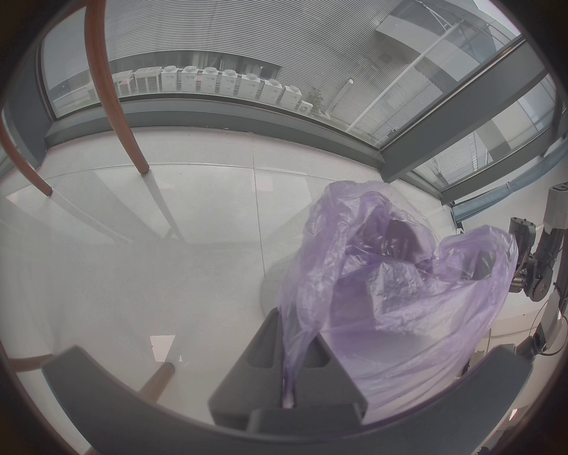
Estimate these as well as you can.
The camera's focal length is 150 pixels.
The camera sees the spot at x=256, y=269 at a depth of 30 cm.
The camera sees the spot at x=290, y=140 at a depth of 46 cm.
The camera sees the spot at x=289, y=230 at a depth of 36 cm.
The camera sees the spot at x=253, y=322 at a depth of 27 cm.
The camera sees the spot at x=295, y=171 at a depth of 43 cm.
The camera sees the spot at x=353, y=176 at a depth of 55 cm.
